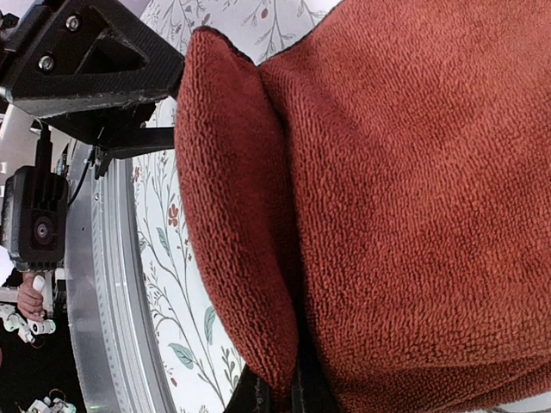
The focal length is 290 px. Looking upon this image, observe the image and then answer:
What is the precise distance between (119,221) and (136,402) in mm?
190

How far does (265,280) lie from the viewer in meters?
0.080

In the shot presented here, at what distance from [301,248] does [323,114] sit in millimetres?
45

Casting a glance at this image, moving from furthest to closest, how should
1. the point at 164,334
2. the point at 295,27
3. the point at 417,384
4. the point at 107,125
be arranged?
the point at 164,334, the point at 107,125, the point at 295,27, the point at 417,384

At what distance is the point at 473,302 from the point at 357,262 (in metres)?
0.035

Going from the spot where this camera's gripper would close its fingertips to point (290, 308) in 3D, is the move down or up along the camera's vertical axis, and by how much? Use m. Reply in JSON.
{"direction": "up", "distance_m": 0.022}

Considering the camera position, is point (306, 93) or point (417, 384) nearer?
point (417, 384)

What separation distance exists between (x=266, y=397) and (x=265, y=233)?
4.6 cm

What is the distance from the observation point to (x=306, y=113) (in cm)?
9.6

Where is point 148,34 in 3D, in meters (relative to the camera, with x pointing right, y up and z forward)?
(-0.049, 0.065, 0.092)

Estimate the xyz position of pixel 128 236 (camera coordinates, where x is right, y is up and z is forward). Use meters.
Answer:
(-0.147, -0.031, 0.265)

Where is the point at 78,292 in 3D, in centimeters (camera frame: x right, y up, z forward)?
(-36.4, -16.3, 43.8)

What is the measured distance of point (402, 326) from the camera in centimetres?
7.1

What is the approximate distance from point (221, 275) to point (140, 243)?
178 millimetres

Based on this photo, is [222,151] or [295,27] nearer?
[222,151]

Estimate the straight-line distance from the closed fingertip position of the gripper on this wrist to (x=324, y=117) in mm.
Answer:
83

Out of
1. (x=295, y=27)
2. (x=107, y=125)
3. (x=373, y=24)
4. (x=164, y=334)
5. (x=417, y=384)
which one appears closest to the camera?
(x=417, y=384)

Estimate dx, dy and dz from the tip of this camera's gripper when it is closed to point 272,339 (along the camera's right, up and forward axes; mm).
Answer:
(-3, 16, -19)

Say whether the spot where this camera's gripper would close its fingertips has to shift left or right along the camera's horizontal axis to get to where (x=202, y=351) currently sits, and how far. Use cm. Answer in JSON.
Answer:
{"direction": "left", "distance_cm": 4.5}

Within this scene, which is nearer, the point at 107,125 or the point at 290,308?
the point at 290,308

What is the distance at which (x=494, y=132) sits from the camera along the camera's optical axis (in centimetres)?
6.1

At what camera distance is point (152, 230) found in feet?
0.687

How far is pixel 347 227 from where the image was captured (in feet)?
0.280

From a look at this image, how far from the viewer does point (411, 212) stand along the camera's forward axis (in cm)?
7.9

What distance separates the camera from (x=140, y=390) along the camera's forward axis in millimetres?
219

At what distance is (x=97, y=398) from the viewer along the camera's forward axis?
14.33 inches
